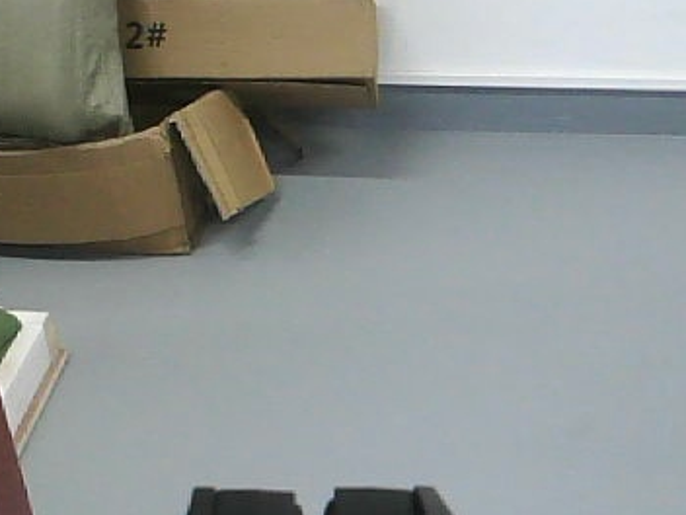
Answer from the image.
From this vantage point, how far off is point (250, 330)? around 1.62 meters
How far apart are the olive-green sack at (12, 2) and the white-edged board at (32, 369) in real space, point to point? around 0.61 meters
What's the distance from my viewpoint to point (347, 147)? around 2.18 meters
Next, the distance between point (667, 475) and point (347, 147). around 1.09 meters
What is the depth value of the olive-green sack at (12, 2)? around 1.59 meters
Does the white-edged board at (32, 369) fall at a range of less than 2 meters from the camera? yes
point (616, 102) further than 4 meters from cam no
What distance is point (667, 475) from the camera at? around 1.34 meters
